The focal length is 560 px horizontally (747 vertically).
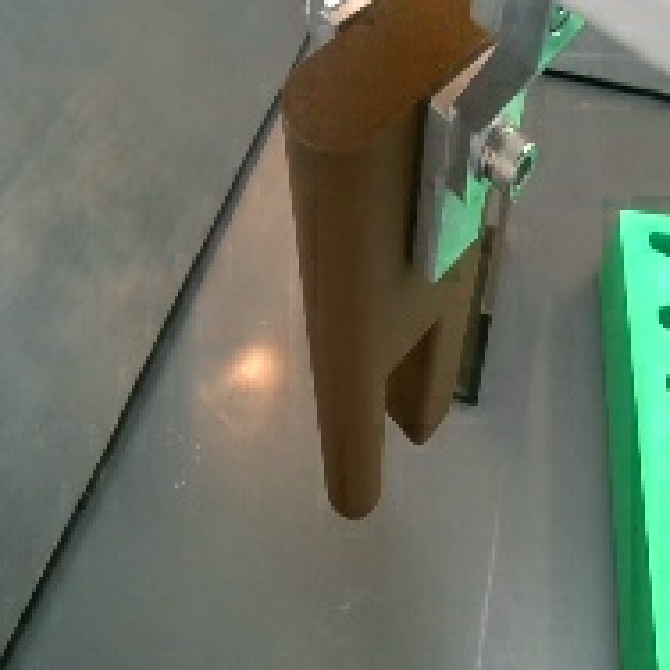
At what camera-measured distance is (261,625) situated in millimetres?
320

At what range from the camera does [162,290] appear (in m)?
0.412

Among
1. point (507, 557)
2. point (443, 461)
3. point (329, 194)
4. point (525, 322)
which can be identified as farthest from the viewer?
point (525, 322)

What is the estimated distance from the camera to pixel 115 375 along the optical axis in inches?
15.01

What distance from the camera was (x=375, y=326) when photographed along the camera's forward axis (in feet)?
0.541

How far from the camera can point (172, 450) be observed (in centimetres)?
37.4

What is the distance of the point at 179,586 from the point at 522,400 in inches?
9.12

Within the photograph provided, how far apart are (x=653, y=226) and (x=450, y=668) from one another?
0.818 ft

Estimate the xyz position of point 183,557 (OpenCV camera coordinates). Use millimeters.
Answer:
(-91, 100, 342)

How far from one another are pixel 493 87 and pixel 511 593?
25.4cm

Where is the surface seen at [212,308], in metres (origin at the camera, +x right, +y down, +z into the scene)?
(-0.092, -0.015, 0.425)

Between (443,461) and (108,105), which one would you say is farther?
(108,105)

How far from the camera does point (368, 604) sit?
0.320 metres

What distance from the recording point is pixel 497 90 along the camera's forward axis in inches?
4.76

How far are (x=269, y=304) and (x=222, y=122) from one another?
13.7 cm

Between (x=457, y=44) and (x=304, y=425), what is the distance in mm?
268

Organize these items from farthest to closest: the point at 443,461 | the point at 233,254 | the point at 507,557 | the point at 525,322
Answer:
the point at 233,254 → the point at 525,322 → the point at 443,461 → the point at 507,557

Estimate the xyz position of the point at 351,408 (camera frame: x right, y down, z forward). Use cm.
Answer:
(0.5, 1.8, 18.5)

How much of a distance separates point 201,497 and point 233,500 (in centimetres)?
2.1

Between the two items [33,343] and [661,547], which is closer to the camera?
[661,547]

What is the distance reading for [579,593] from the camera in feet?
1.020

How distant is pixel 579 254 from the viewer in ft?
1.370
